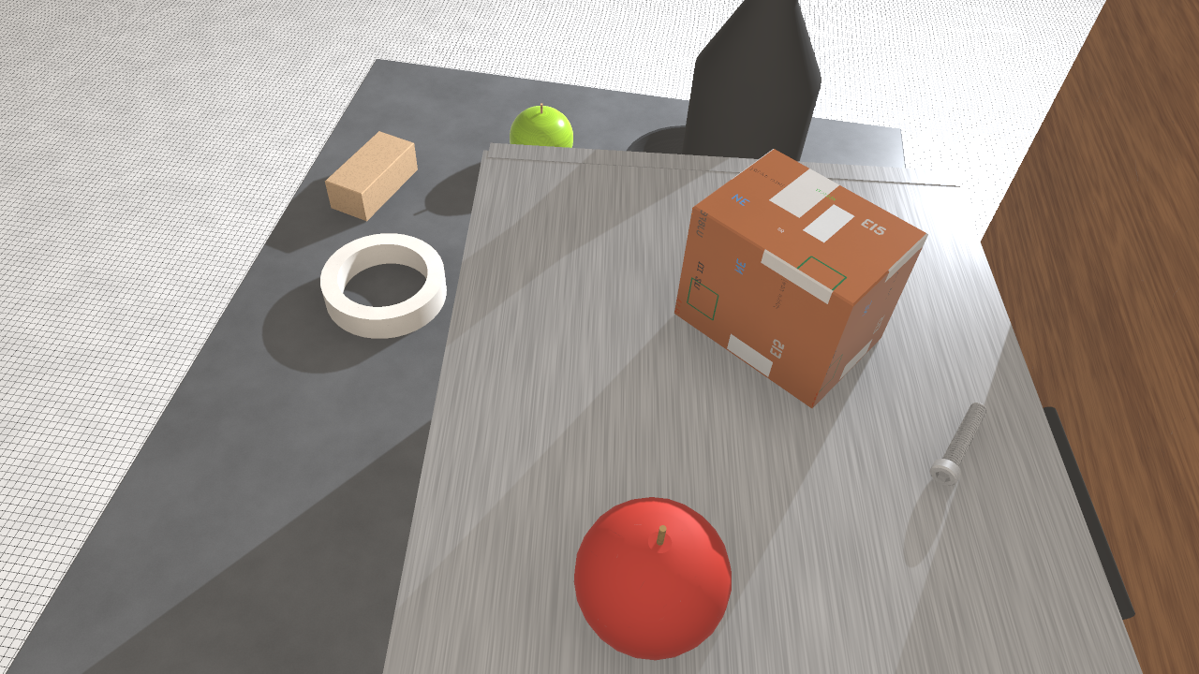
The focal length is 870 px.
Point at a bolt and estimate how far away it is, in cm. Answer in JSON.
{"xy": [958, 446], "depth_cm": 39.9}
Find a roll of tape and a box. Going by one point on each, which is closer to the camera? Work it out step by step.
Roll of tape: at (386, 315), depth: about 71.3 cm
Box: at (793, 273), depth: about 37.8 cm
Compare the depths: 37.8 < 71.3
Closer: box
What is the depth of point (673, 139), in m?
0.864
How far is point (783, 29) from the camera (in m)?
0.555
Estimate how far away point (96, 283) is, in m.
1.641
